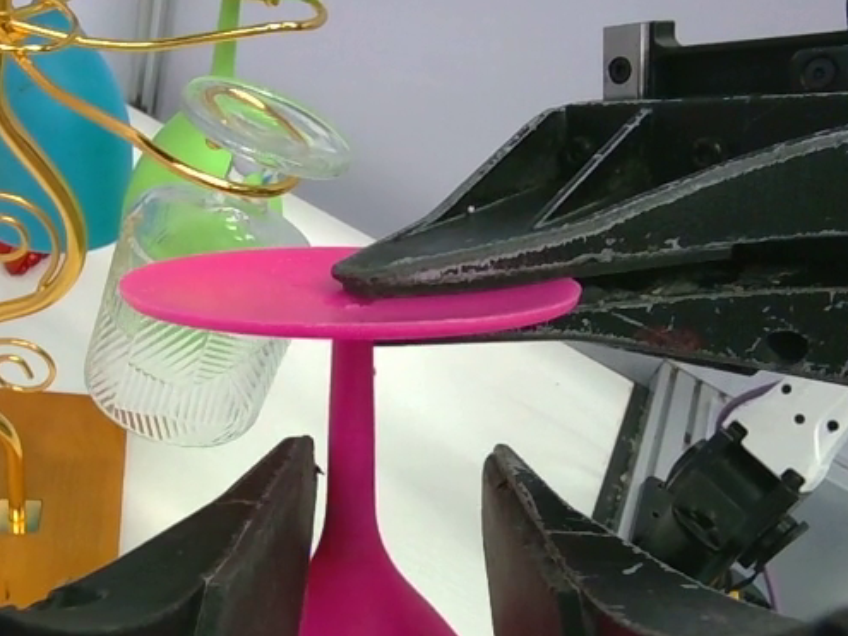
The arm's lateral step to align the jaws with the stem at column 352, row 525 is 8 millimeters to the left.
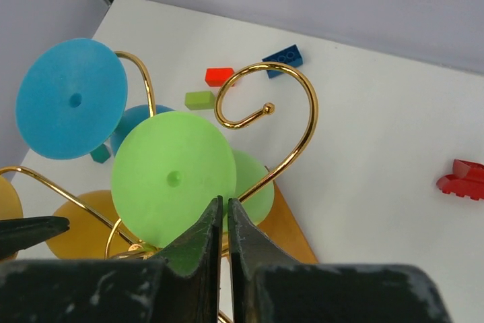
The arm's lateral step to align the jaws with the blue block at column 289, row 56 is 103 millimeters to the right.
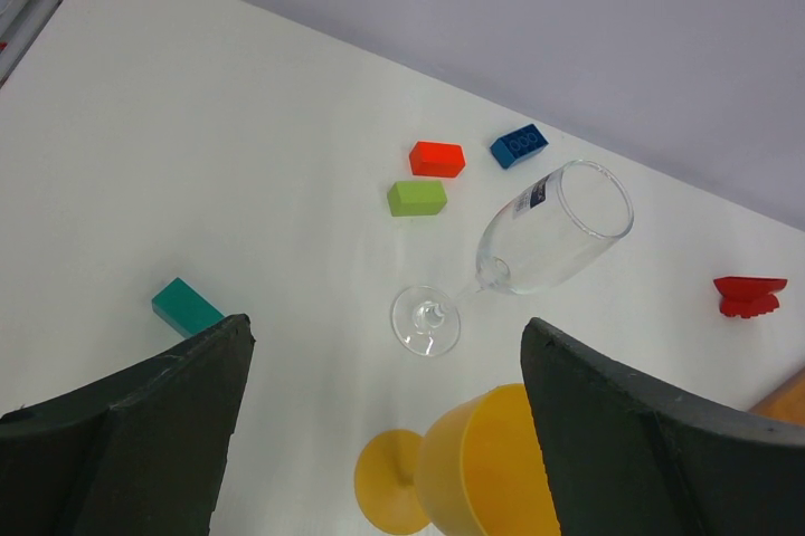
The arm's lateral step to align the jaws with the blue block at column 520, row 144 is 155 millimeters to the right.
